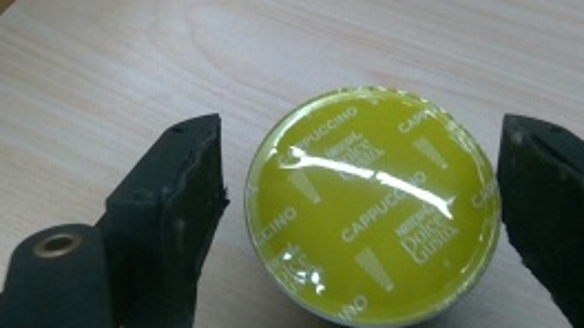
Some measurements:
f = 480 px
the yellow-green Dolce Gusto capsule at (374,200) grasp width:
43 mm
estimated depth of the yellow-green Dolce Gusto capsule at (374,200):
84 mm
